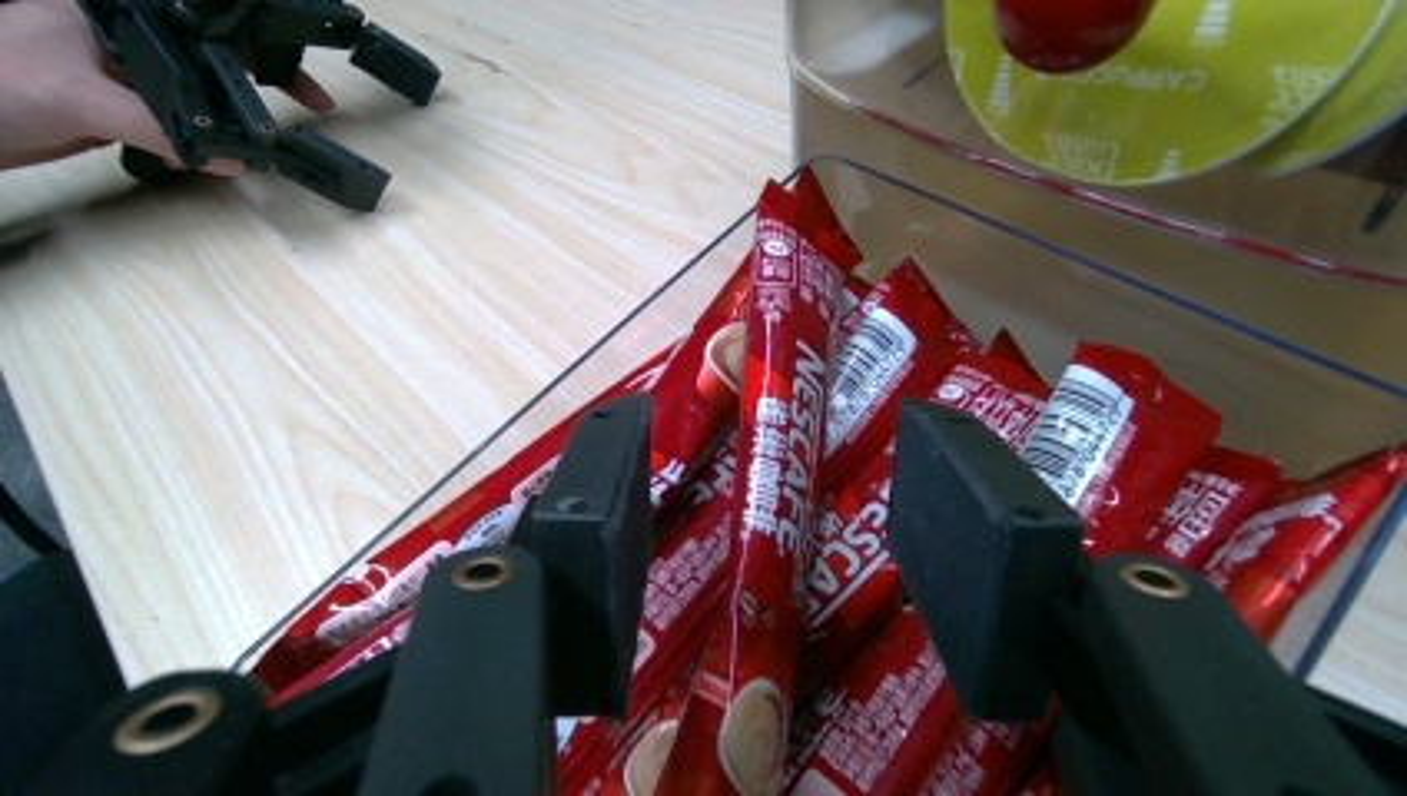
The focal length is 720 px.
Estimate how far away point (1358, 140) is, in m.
0.088
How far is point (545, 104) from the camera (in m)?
0.374
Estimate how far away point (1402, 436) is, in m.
0.106
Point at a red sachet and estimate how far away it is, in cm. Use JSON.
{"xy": [1126, 429], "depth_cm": 11.3}
